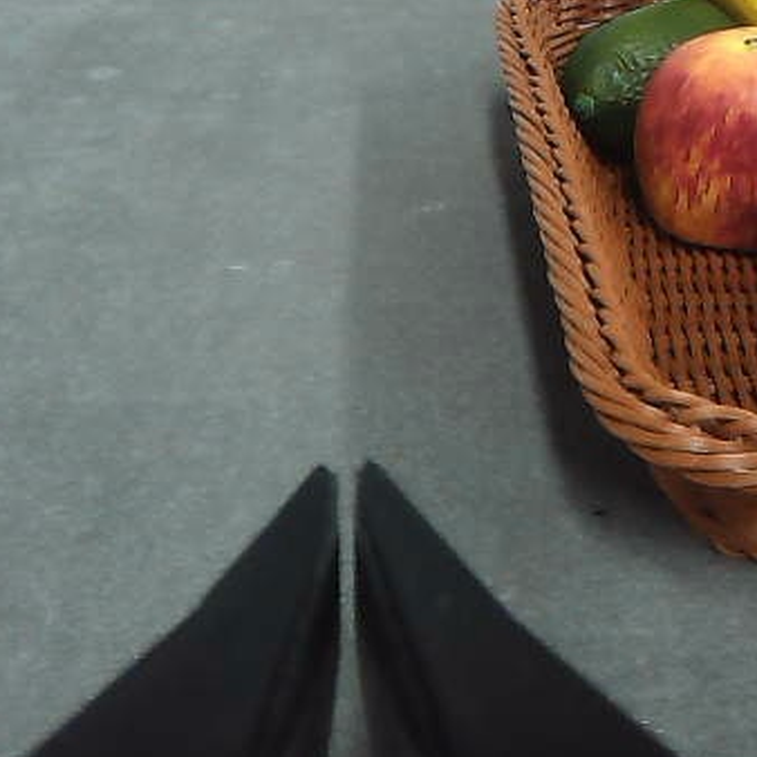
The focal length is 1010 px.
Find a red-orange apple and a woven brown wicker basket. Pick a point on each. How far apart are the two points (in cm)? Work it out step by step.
Red-orange apple: pixel (751, 113), depth ≈ 31.1 cm
Woven brown wicker basket: pixel (668, 321), depth ≈ 31.6 cm
Difference across the image ≈ 6.8 cm
Depth difference = 31.6 − 31.1 = 0.5 cm
Total distance = √(difference across the image² + depth difference²) = √(6.8² + 0.5²) = 6.8 cm
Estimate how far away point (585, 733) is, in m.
0.071
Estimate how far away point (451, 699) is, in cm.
7.4
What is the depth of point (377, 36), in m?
0.561
